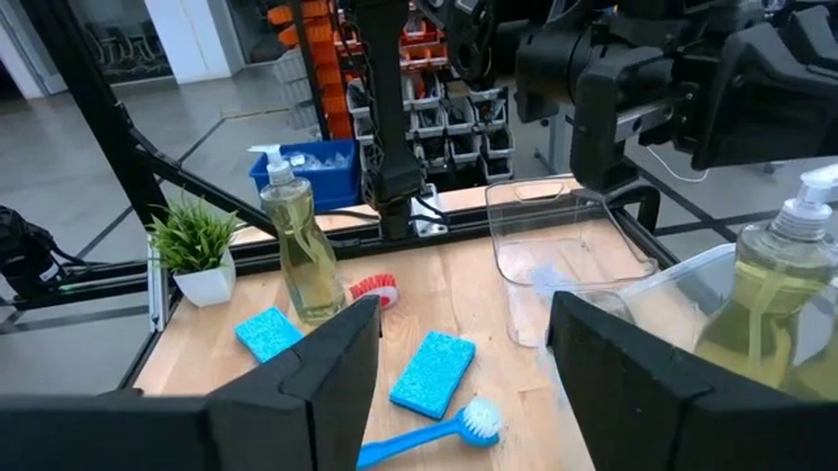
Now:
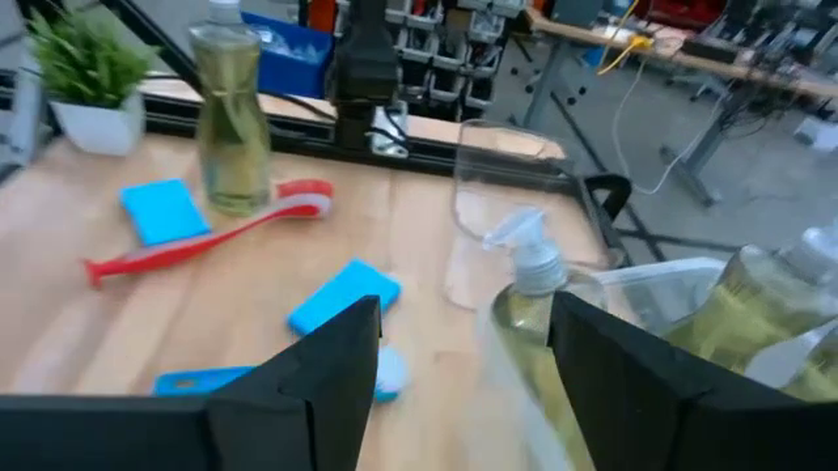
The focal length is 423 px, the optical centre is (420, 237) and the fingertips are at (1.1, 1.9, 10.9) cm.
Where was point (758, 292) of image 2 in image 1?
[771, 262]
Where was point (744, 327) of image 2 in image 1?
[776, 292]
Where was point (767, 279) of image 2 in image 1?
[773, 249]
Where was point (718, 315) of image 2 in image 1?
[751, 289]
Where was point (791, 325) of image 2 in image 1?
[813, 280]
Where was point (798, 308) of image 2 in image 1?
[809, 265]
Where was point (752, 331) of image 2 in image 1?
[784, 294]
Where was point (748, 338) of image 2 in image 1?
[784, 300]
